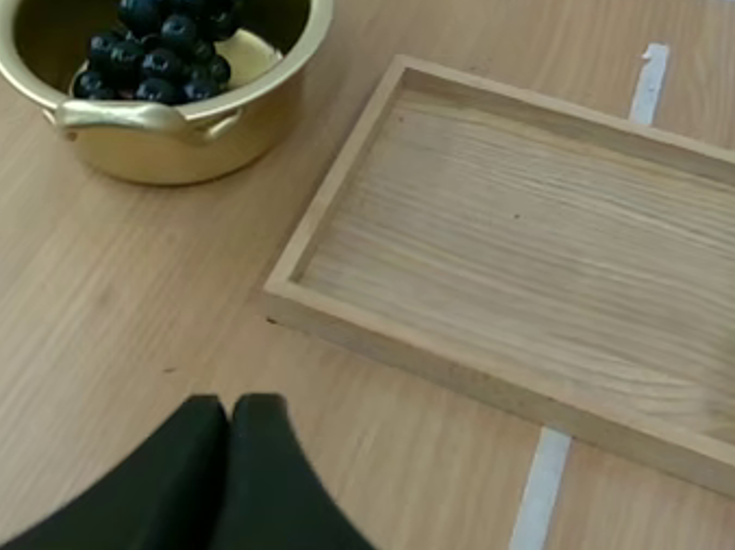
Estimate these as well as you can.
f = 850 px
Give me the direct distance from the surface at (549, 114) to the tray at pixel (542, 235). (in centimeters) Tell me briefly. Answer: It comes to 6.8 centimeters.
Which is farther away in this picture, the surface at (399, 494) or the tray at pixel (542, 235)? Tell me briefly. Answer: I'd go with the tray at pixel (542, 235).
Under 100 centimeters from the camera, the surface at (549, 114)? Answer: yes
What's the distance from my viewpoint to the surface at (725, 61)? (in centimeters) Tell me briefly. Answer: The surface at (725, 61) sits about 47.8 centimeters away.
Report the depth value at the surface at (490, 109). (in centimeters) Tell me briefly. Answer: 43.7 centimeters from the camera.
